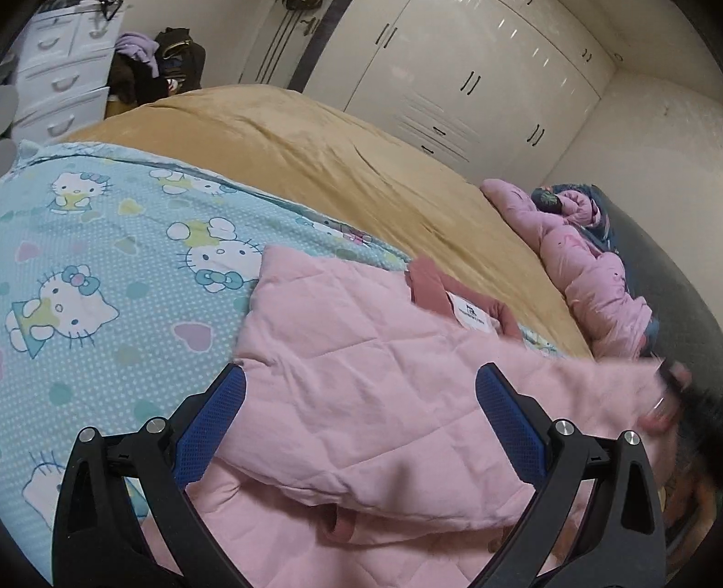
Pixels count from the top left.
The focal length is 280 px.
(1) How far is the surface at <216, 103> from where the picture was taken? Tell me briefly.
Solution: Close to 58.4 centimetres.
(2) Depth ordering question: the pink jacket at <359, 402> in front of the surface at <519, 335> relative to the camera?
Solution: Yep.
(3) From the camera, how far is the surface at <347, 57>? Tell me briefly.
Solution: 166.9 centimetres.
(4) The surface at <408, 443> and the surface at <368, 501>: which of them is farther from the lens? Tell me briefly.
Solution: It would be the surface at <408, 443>.
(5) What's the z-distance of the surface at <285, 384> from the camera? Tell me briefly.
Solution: The camera is 18.1 centimetres from the surface at <285, 384>.
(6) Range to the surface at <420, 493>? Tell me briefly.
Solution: Approximately 14.4 centimetres.
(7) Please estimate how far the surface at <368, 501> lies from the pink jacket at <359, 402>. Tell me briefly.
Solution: Somewhere around 6.9 centimetres.
